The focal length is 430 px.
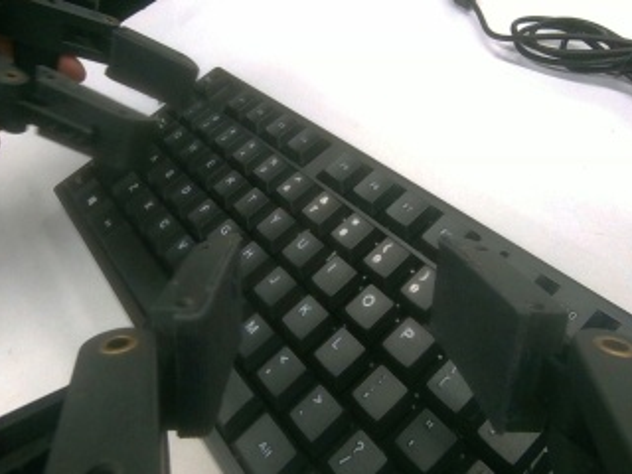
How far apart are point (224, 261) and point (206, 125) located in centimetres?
17.3

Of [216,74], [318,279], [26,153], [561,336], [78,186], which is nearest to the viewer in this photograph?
[561,336]

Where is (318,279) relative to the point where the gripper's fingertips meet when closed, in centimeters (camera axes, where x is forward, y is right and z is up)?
(5.3, -0.3, -1.0)

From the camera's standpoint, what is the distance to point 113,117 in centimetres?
15.0

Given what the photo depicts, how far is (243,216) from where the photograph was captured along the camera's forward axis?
0.633 ft

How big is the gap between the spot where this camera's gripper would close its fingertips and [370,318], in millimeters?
48

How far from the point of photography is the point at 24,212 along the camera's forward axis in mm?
261

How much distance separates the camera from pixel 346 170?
193 mm

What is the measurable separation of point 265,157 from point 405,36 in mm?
141

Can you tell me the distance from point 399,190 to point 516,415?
0.397 feet

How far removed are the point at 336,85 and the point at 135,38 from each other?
121 mm

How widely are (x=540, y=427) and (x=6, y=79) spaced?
0.175 m

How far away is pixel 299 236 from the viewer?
179 millimetres

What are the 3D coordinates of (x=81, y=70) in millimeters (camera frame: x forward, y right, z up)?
(220, -124, 88)

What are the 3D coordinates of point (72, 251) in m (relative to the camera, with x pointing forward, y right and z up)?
(0.233, -0.136, -0.008)

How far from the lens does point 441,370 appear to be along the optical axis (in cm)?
13.7

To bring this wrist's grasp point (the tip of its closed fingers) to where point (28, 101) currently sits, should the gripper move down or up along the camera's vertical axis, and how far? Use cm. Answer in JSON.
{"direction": "up", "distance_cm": 5.3}

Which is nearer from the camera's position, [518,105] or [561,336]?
[561,336]

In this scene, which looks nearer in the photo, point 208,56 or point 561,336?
point 561,336

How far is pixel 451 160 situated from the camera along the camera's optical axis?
8.42 inches

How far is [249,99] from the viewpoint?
24.2 cm

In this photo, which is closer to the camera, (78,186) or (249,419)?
(249,419)

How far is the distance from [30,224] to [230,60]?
0.573 ft

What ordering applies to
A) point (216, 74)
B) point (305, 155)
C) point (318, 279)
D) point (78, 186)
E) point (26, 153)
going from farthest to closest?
point (26, 153) → point (216, 74) → point (78, 186) → point (305, 155) → point (318, 279)

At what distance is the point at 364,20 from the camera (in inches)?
11.96

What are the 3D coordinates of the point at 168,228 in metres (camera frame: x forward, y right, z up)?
(0.200, -0.070, 0.004)

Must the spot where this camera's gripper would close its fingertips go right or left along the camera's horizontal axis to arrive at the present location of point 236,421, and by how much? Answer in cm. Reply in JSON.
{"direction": "left", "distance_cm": 3.2}
